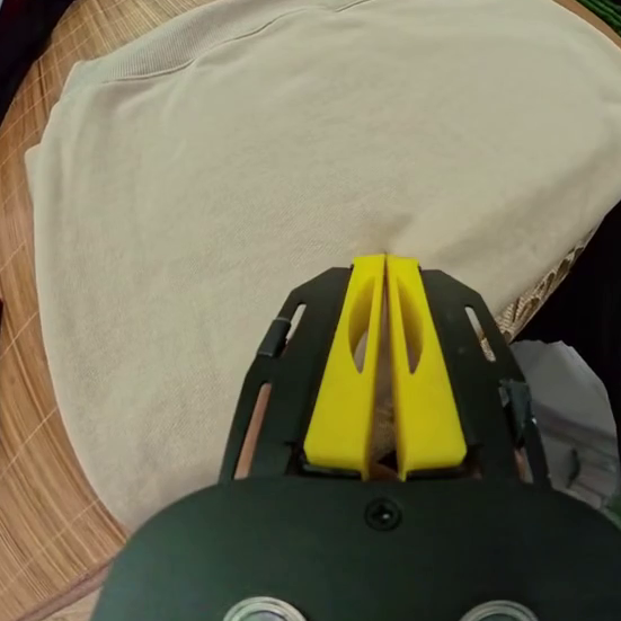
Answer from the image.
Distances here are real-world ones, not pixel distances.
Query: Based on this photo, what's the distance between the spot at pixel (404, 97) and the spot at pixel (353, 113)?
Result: approx 4.4 cm
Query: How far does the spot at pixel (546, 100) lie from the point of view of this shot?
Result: Close to 18.6 cm.
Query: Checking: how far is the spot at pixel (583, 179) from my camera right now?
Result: Depth: 17.8 cm.
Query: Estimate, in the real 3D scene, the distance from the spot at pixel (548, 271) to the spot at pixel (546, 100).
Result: It's about 16.2 cm.
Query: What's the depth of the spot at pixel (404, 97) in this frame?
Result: Approximately 19.6 cm.
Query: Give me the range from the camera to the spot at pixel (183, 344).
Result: Somewhere near 17.5 cm.
